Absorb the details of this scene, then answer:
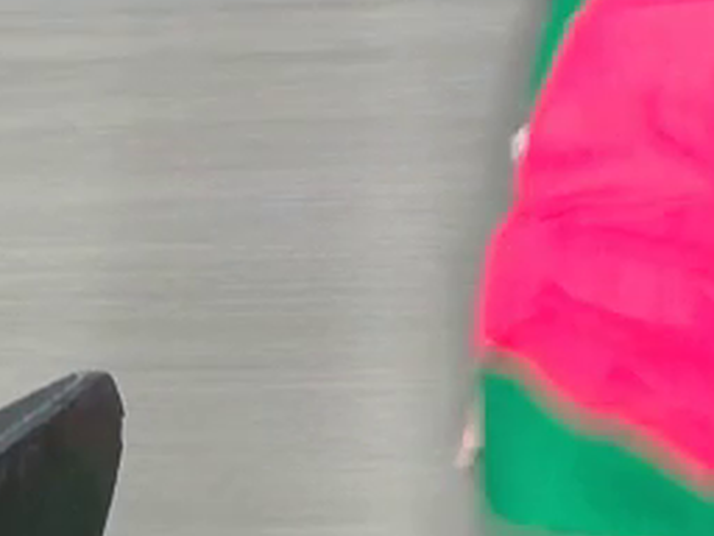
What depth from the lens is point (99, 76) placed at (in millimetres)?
554

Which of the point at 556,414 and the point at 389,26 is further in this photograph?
the point at 389,26

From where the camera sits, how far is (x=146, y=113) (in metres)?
0.55

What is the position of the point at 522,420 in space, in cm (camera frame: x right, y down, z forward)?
(6.1, 5.5, 39.4)

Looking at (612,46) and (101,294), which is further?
(101,294)

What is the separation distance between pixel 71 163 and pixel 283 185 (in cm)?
10.6

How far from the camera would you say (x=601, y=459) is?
0.38 m

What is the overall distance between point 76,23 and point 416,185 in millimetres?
196

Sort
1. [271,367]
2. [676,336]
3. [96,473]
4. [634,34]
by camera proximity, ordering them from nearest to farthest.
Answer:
[96,473], [676,336], [634,34], [271,367]

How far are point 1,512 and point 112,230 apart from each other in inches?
16.78

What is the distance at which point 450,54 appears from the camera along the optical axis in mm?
530

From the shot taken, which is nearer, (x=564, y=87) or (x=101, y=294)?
(x=564, y=87)

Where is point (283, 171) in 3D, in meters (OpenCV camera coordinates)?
(-0.035, -0.046, 0.526)

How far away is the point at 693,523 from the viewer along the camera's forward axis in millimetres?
371

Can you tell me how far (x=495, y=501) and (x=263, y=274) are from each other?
0.17 metres

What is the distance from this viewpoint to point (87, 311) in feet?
1.71

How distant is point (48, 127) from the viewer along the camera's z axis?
55.1 centimetres

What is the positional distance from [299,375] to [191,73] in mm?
162

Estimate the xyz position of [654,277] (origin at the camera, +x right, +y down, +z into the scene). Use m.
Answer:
(0.098, 0.003, 0.355)

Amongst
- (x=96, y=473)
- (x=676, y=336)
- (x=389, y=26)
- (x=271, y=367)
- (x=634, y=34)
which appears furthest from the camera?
(x=389, y=26)

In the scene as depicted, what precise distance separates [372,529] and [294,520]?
3.5 cm

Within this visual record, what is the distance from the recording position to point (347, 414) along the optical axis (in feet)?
1.61

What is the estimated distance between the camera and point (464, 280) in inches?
19.60
